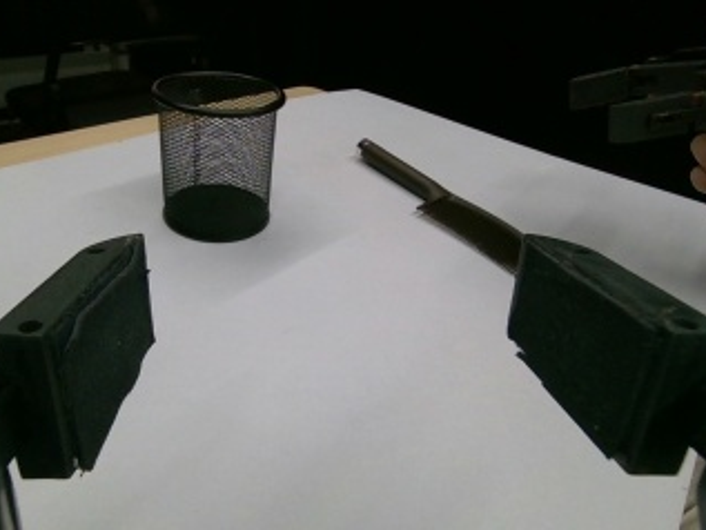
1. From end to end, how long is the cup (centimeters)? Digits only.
12.6
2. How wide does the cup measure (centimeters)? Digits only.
7.7
